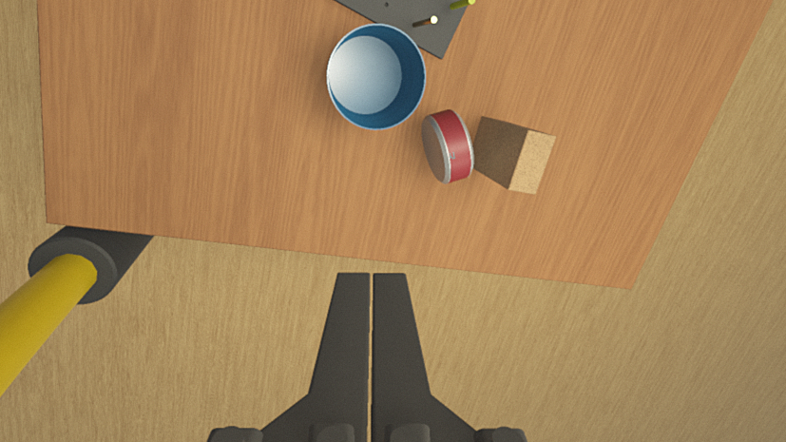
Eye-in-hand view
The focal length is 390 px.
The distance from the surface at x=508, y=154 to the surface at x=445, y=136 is 7.5 cm.
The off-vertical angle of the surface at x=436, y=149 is 0 deg.
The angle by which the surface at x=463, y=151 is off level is 3 deg.
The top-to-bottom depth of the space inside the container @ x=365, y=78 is 7.1 cm.
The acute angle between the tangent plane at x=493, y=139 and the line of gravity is 0 deg.
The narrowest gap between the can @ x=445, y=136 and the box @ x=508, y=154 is 2.1 cm.
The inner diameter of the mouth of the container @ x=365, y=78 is 10.0 cm.
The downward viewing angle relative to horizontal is 64 deg.
